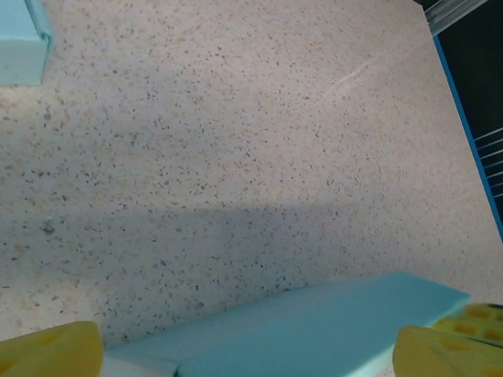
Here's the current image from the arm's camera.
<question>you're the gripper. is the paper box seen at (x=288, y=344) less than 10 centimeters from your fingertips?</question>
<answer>yes</answer>
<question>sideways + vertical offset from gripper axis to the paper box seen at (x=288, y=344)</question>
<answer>1.6 centimeters right and 3.7 centimeters down</answer>
